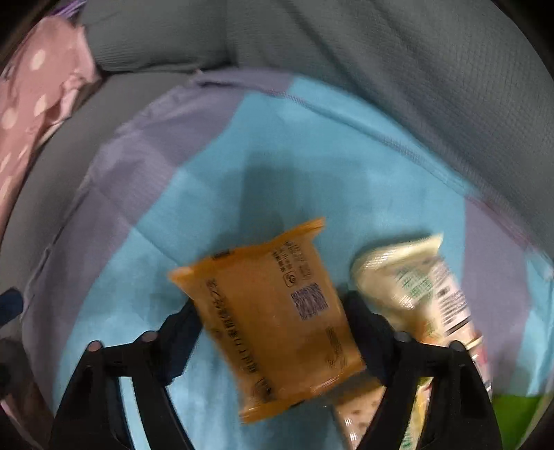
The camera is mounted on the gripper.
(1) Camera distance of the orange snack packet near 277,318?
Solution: 8.0 cm
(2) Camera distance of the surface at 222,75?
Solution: 20.2 cm
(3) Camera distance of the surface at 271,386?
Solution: 7.1 cm
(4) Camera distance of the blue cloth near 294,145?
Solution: 15.5 cm
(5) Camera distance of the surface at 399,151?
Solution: 16.3 cm
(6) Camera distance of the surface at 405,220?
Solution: 13.5 cm
